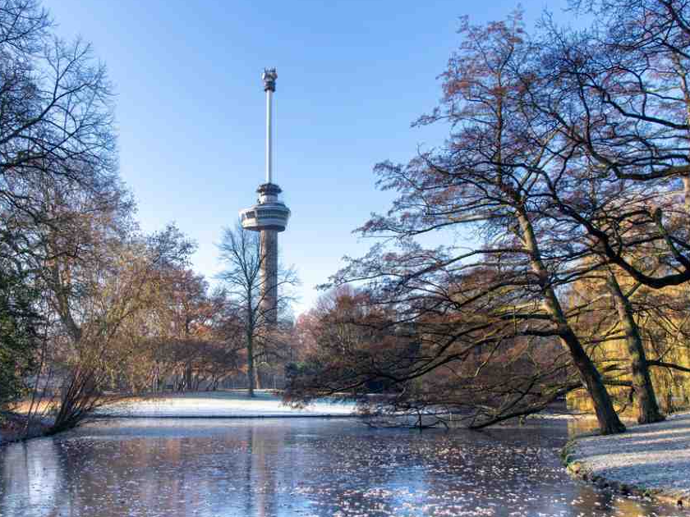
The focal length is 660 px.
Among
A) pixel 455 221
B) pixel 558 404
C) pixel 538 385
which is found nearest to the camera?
pixel 455 221

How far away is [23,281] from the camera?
1762 centimetres

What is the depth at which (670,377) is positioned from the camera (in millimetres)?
20990

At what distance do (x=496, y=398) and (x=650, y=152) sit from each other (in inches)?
426

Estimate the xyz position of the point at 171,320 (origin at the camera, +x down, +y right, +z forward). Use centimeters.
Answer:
(262, -734, 2750)

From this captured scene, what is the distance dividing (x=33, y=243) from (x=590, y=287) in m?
17.4

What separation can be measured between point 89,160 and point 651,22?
1157cm

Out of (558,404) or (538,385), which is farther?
(558,404)

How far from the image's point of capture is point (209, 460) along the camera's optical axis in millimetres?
13204

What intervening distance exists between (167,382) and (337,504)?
42.9m

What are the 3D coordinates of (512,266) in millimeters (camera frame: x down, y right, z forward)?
(191, 4075, 16459)

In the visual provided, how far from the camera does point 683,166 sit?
31.7 feet

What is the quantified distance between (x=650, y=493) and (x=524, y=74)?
25.4 ft

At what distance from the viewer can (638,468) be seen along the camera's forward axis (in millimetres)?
10476

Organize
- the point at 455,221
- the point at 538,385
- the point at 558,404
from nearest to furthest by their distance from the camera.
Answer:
1. the point at 455,221
2. the point at 538,385
3. the point at 558,404

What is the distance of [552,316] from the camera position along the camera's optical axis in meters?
16.4

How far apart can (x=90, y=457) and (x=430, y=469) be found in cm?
713

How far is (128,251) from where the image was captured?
2050 centimetres

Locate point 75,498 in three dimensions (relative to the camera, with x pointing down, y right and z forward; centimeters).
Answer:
(326, -366, 879)

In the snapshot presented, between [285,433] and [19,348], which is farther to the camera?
[285,433]

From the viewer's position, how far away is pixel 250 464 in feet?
41.2

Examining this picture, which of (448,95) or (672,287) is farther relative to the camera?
(672,287)

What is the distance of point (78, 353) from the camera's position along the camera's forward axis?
62.0 feet
